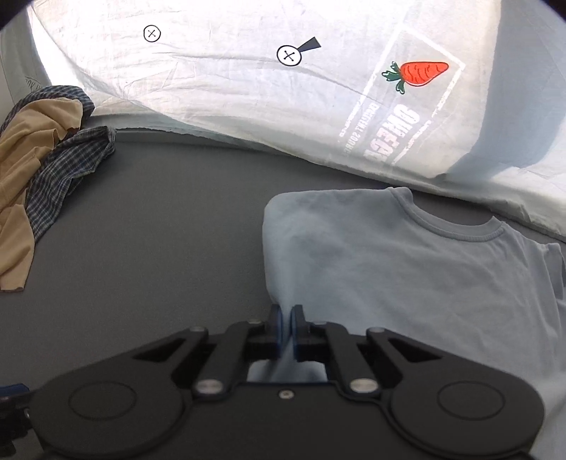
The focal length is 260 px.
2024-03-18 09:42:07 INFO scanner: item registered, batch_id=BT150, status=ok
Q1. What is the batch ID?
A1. BT150

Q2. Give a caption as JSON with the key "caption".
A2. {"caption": "A black gripper over a light blue T-shirt on a dark grey surface"}

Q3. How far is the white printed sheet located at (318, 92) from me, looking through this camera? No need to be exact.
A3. ~27 cm

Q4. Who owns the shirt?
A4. Can't tell from the photo.

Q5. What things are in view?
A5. A light blue T-shirt, a dark grey surface, a white printed sheet, tan and dark checked cloth, and a black gripper.

